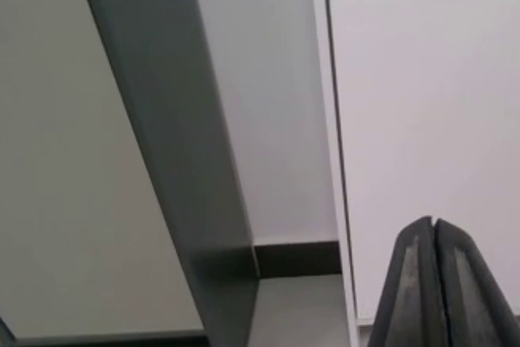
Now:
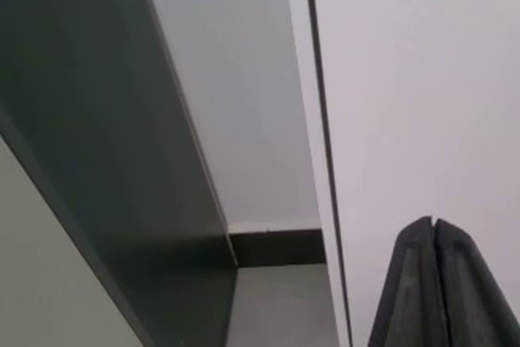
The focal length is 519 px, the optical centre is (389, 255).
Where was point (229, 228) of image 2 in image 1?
[254, 241]
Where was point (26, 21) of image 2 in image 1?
[146, 51]
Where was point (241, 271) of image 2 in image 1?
[262, 282]
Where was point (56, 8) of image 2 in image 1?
[160, 47]
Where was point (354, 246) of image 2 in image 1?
[359, 208]
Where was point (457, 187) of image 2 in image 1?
[431, 159]
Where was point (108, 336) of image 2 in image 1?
[170, 292]
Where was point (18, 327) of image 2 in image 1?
[103, 281]
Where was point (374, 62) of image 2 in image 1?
[371, 66]
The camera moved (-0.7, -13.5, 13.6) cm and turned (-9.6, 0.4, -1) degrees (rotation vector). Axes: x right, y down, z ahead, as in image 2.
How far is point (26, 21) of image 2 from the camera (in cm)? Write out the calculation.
In image 1: (146, 51)
Lens distortion: small
Without the rotation = (146, 51) rotated by (9.6, -0.4, 1) degrees = (125, -63)
Shift in x = 125 - 26 = 99 px
Pixels from centre = 125 - 389 = -264 px
Depth = (focal length * move right - pixels from centre * move ahead) / shift = (519 * (-0.7) - (-264) * 13.6) / 99 = (-363.3 - (-3590.4)) / 99 = 3227.1 / 99 = 32.6 cm
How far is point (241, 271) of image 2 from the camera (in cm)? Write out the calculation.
In image 1: (262, 282)
Lens distortion: small
Without the rotation = (262, 282) rotated by (9.6, -0.4, 1) degrees = (258, 192)
Shift in y = 192 - 271 = -79 px
Pixels from centre = 192 - 255 = -63 px
Depth = (focal length * move down - pixels from centre * move ahead) / shift = (519 * (-13.5) - (-63) * 13.6) / (-79) = (-7006.5 - (-856.8)) / (-79) = -6149.7 / (-79) = 77.8 cm
